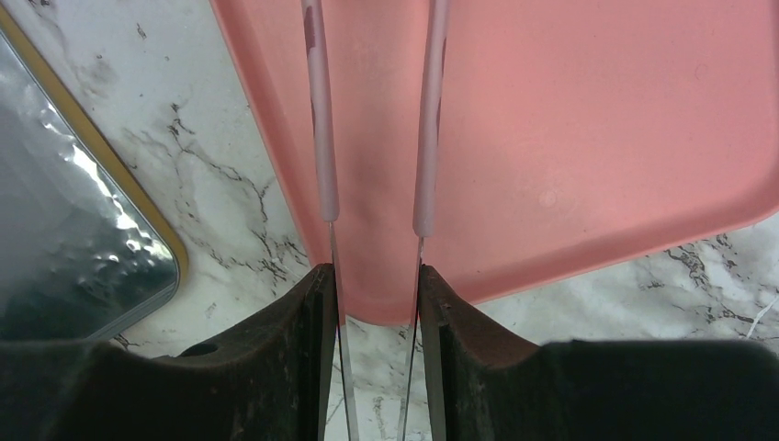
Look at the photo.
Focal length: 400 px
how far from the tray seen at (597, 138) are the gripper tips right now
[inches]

Approx. 4.5 in.

